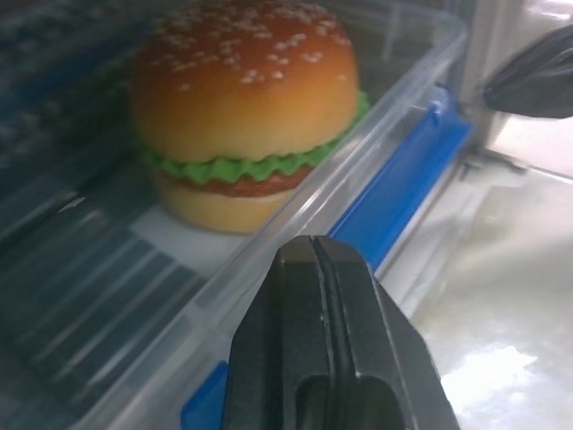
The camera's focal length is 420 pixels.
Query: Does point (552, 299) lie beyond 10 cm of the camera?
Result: Yes.
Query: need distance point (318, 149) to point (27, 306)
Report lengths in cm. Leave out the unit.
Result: 14.7
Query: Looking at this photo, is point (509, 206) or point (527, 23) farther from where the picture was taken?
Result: point (509, 206)
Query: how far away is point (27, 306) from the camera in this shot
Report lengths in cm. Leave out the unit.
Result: 18.3
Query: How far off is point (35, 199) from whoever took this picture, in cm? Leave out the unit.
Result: 21.2
